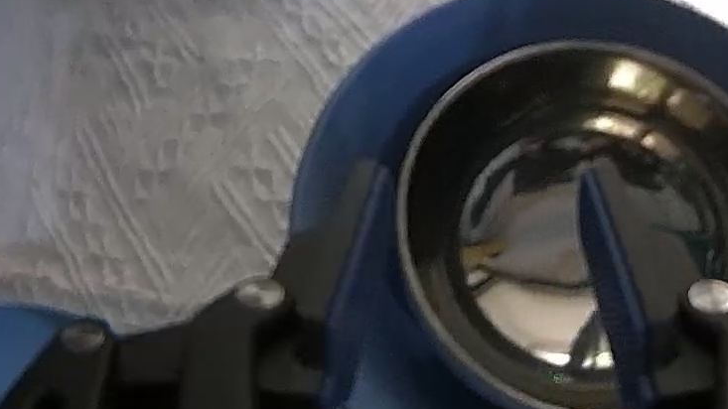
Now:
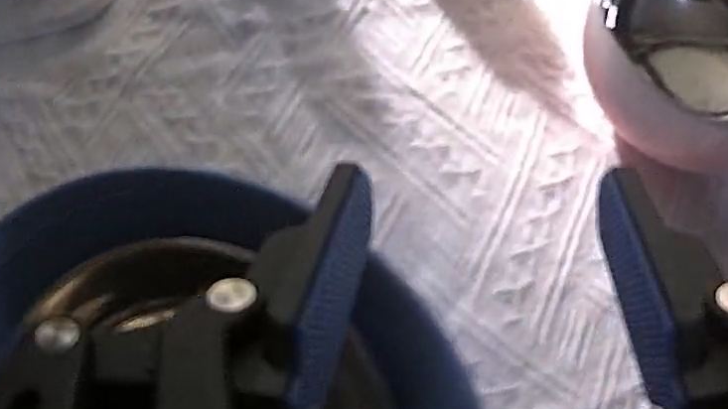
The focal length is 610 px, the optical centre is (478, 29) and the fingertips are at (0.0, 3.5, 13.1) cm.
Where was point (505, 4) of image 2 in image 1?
out of view
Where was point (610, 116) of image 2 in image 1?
out of view
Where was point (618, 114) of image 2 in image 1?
out of view
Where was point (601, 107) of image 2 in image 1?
out of view
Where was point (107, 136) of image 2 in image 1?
[393, 4]
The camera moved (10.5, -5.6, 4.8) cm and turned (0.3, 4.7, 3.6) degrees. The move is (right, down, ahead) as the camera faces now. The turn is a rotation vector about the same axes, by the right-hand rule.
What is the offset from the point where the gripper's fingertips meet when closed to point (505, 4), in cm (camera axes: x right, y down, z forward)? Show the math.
Match in image 1: out of view, so can't triangulate
Depth by eye: about 32.1 cm
Right of the camera = (x - centre x) * depth / focal length = (505 - 478) * 32.1 / 610 = 1.4 cm
Down from the camera = (y - centre y) * depth / focal length = (4 - 29) * 32.1 / 610 = -1.3 cm
Offset = (right, down, depth) - fingertips = (1.4, -1.3, 32.1) - (0.0, 3.5, 13.1) = (1.4, -4.8, 19.0) cm
If I closed now, would that point be between the fingertips? no
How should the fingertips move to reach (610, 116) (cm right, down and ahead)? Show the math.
Match in image 1: out of view, so can't triangulate
Depth by eye: about 24.5 cm
Right of the camera = (x - centre x) * depth / focal length = (610 - 478) * 24.5 / 610 = 5.3 cm
Down from the camera = (y - centre y) * depth / focal length = (116 - 29) * 24.5 / 610 = 3.5 cm
Offset = (right, down, depth) - fingertips = (5.3, 3.5, 24.5) - (0.0, 3.5, 13.1) = (5.3, 0.0, 11.4) cm
If I closed now, would that point be between the fingertips? no
